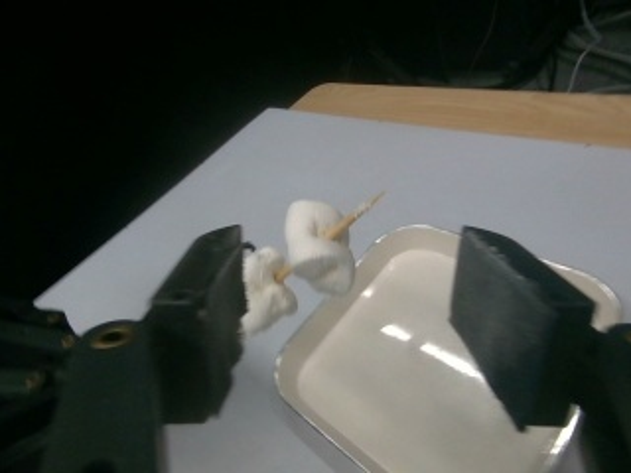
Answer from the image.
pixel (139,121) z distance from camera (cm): 95.4
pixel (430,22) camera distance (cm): 138.6
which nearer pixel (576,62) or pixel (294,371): pixel (294,371)
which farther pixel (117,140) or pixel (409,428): pixel (117,140)
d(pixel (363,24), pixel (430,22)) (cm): 21.7
